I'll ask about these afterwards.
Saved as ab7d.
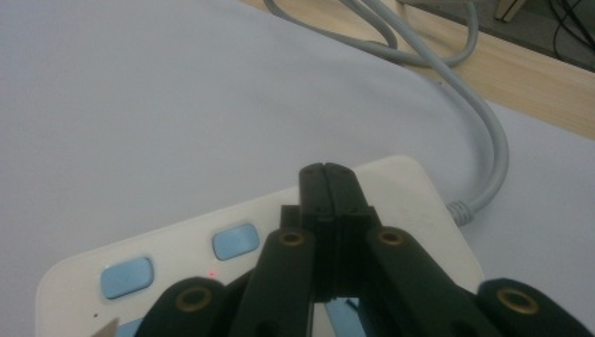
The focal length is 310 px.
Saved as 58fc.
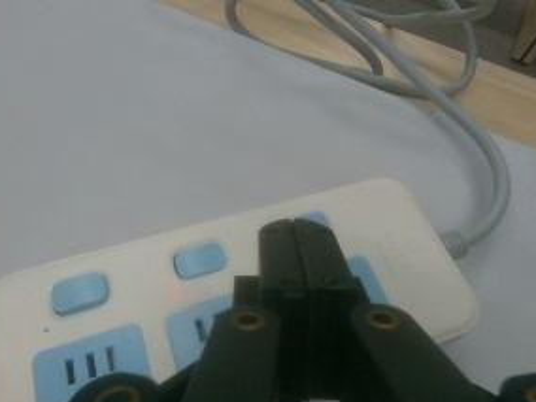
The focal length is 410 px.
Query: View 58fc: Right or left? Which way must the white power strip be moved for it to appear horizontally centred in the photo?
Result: right
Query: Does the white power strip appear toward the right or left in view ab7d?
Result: left
